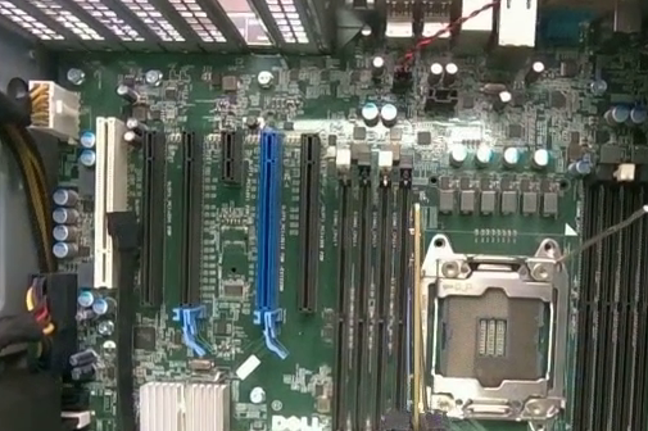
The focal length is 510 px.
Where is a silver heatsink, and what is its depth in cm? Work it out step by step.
Location: (182, 416)
Endpoints: (140, 424), (229, 424)
Apparent span = 229 - 140 = 89 px
True span: about 4.6 cm
Distance = focal length * true span / apparent span = 510 * 4.6 / 89 = 26.4 cm
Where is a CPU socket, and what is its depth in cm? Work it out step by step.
Location: (497, 311)
Endpoints: (490, 418), (496, 256)
Apparent span = sqrt((496 - 490)^2 + (418 - 256)^2) = 162 px
True span: about 8.3 cm
Distance = focal length * true span / apparent span = 510 * 8.3 / 162 = 26.1 cm
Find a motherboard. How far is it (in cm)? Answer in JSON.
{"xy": [383, 230], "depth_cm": 26.0}
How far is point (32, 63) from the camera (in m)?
0.255
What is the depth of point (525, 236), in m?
0.260
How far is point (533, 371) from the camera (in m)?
0.260
